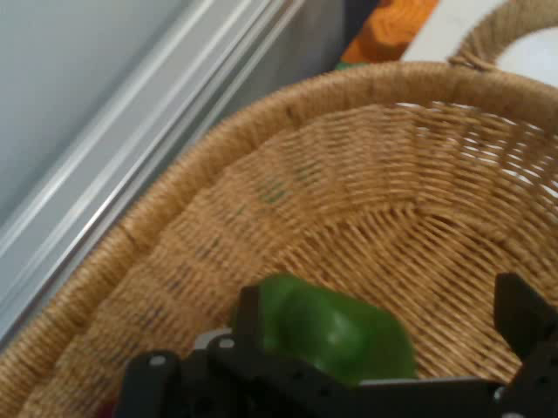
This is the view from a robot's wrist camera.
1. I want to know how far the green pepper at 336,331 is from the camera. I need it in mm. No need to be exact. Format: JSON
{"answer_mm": 213}
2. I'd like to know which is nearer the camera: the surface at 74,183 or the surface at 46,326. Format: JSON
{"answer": "surface at 46,326"}
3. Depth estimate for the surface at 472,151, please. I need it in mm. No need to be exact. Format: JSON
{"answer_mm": 291}
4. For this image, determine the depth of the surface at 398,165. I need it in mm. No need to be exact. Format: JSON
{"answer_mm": 294}
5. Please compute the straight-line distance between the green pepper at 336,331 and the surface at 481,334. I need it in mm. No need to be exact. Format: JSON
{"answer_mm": 90}
